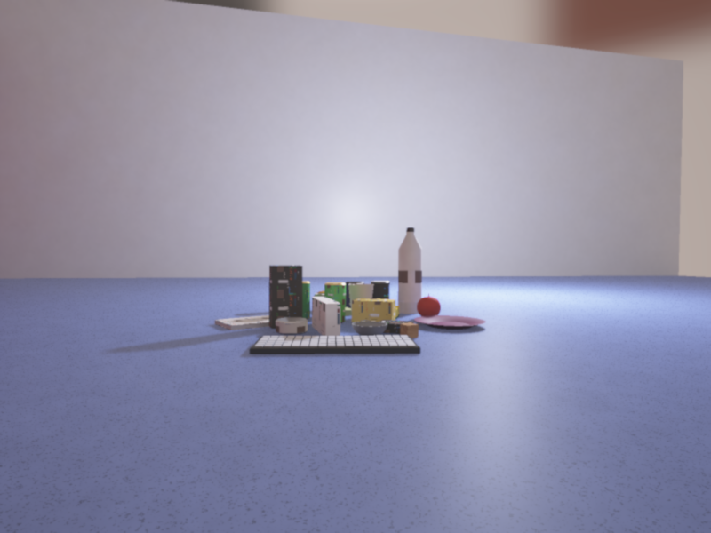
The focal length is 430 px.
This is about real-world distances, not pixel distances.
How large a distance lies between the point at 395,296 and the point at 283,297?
3.593 feet

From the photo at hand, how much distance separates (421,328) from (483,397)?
2.007ft

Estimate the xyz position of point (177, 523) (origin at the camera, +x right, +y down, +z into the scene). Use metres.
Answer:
(-0.136, 0.197, 0.332)

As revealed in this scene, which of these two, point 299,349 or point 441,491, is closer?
point 441,491

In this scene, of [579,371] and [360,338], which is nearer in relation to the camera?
[579,371]

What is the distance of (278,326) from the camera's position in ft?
3.724

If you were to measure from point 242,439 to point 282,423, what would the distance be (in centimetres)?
6.0

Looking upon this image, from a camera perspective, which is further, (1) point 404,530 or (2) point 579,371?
(2) point 579,371

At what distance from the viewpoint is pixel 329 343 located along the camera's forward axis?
36.92 inches

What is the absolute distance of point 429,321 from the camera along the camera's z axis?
1.334 m

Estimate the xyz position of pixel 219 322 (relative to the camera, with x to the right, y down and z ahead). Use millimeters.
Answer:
(-400, 165, 1272)

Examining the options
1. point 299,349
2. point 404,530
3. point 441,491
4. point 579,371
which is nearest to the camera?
point 404,530

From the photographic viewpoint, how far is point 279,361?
0.847 metres

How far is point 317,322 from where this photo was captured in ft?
3.876

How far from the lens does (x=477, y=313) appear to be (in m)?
1.589

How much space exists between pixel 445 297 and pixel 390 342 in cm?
131.8

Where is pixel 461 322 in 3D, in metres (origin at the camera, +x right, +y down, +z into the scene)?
(0.325, 0.170, 1.331)

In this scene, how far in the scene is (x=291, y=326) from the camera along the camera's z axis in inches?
44.23

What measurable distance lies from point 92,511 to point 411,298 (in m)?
1.281

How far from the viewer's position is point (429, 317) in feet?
4.475

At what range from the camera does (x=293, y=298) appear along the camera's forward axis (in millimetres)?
1244

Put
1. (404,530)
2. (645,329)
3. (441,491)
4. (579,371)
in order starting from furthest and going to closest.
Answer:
(645,329)
(579,371)
(441,491)
(404,530)

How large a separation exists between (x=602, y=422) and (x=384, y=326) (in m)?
0.606
